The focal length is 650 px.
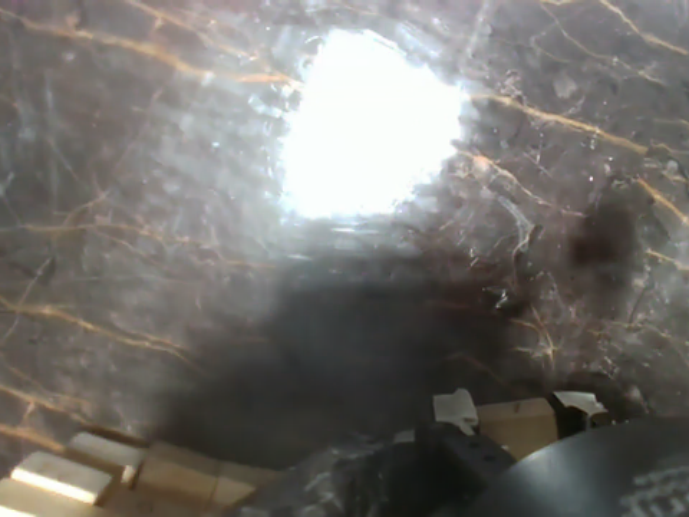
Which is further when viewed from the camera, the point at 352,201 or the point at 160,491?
the point at 352,201

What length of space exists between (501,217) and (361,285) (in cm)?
6.0

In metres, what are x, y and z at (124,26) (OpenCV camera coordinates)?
(-0.078, -0.082, 0.240)

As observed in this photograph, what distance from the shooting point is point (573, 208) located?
247 mm

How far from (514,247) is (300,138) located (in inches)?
3.60

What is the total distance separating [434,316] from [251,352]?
7.1cm

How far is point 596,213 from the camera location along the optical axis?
247 millimetres

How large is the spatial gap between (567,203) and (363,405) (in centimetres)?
11.2

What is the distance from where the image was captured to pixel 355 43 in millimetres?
241

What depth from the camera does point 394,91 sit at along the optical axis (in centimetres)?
24.2

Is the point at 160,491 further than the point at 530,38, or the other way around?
the point at 530,38

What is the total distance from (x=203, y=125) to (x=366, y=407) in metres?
0.122

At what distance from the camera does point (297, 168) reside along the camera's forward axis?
24.4 cm

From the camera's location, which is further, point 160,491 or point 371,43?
point 371,43

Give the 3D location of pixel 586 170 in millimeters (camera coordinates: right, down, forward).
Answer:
(94, -34, 246)

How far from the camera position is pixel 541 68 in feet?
0.795

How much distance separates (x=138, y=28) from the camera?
240 mm

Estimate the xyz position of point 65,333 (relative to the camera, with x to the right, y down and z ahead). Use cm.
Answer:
(-10.1, 2.8, 24.7)

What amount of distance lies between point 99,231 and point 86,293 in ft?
0.076

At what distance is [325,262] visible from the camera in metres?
0.247

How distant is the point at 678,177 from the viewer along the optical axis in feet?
0.809
